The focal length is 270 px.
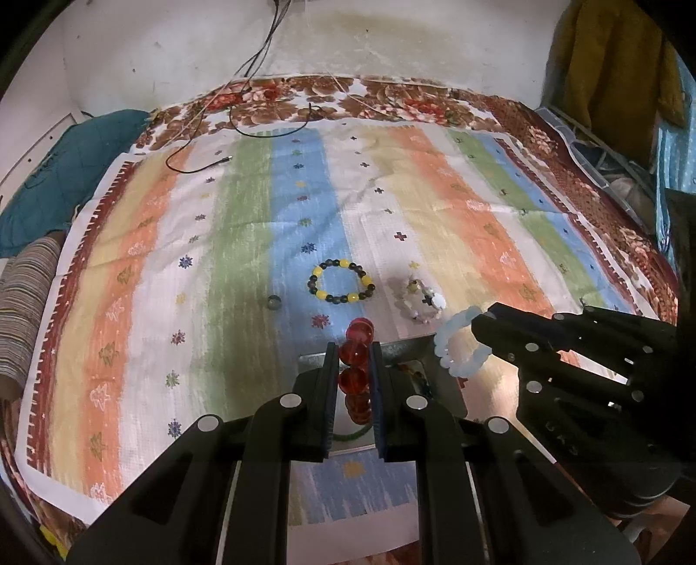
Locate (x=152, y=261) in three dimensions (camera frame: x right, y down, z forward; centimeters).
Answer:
(-32.0, -4.0, 33.8)

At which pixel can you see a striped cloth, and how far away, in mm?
(243, 226), 396 mm

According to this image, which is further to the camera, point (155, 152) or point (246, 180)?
point (155, 152)

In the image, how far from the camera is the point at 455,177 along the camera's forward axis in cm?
54.4

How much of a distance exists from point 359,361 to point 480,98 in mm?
1198

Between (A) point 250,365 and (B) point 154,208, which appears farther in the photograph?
(B) point 154,208

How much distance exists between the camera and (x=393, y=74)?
77.4 centimetres

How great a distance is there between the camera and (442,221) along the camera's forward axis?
43.9cm

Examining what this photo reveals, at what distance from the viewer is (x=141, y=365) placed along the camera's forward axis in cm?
24.9

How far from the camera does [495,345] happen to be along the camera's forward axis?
0.427 feet

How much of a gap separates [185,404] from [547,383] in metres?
0.319

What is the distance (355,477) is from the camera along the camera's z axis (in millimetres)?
215

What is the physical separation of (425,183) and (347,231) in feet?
0.731

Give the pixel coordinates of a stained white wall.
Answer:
(174, 52)

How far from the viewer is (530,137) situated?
77.6 cm

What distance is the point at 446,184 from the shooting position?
1.682 ft

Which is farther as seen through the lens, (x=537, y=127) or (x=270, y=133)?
(x=537, y=127)

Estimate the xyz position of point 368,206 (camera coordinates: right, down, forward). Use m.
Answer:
(0.027, -0.137, 0.441)

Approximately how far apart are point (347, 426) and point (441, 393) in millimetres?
103
